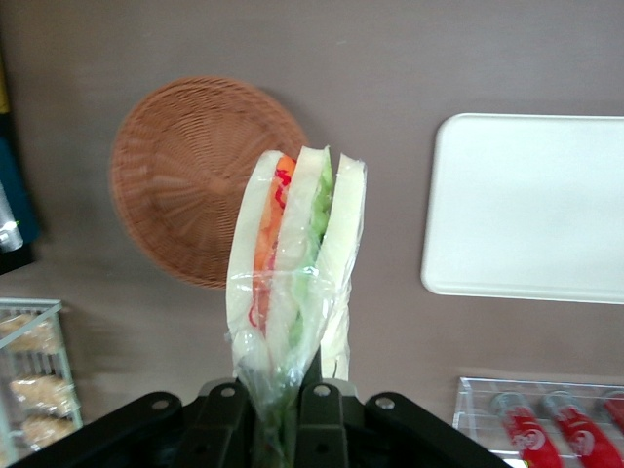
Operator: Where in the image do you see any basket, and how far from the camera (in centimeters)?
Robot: (181, 175), 56.0 centimetres
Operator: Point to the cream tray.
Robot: (532, 204)
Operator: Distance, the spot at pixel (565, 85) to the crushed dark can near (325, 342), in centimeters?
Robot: I'd need a view that shows the crushed dark can, and this one doesn't.
